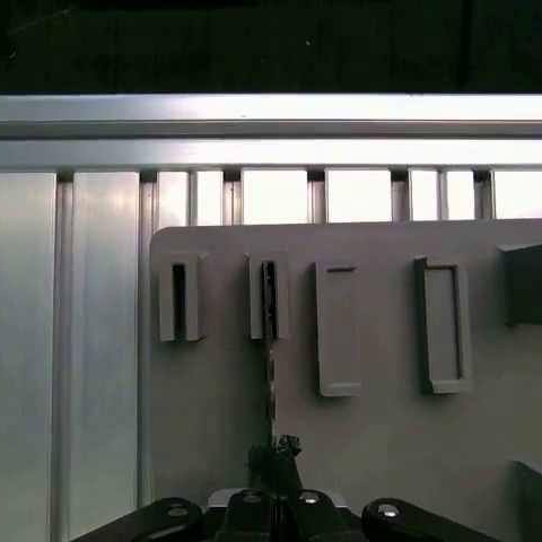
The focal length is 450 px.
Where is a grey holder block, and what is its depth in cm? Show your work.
Location: (442, 279)
Edges: (440, 260), (447, 393)
Size in pixels = √((447 - 440)² + (393 - 260)²) = 133 px
Actual size ≈ 5.6 cm
Depth = focal length × actual size / size in pixels = 450 × 5.6 / 133 = 18.9 cm
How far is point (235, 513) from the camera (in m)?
0.108
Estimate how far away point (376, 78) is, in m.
1.002
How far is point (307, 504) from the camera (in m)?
0.115
